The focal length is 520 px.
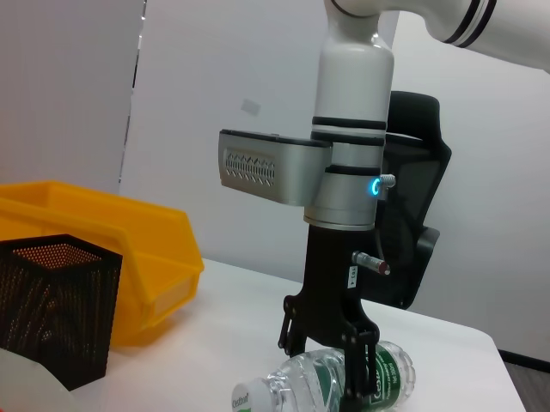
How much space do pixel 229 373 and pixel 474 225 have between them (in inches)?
84.94

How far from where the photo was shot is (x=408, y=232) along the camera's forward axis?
7.060 ft

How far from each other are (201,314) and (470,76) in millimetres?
2054

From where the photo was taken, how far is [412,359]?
2.010ft

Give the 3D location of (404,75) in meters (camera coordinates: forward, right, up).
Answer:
(2.339, 0.601, 0.591)

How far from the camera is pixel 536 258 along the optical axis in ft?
7.914

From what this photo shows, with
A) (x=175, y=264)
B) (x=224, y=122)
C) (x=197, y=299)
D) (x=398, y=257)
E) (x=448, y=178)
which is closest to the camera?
(x=175, y=264)

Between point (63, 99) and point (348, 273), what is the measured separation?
58.5 cm

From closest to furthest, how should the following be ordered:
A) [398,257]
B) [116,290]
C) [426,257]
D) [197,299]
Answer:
[116,290] → [197,299] → [426,257] → [398,257]

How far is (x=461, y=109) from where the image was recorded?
2.330 m

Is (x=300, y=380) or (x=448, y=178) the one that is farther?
(x=448, y=178)

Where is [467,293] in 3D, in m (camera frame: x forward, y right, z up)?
(2.479, 0.934, -0.406)

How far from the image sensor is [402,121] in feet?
7.346

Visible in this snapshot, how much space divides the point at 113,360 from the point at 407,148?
6.410 ft

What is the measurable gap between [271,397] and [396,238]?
72.54 inches

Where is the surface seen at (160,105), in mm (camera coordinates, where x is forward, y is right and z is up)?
(854, -177, 168)

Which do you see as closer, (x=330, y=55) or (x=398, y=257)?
(x=330, y=55)

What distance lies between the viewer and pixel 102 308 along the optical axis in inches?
16.83

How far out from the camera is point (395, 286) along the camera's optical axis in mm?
2023

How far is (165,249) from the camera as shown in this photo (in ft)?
1.996

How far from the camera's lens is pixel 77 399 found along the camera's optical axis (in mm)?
413

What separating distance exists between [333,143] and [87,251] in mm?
231

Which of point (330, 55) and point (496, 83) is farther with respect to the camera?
point (496, 83)
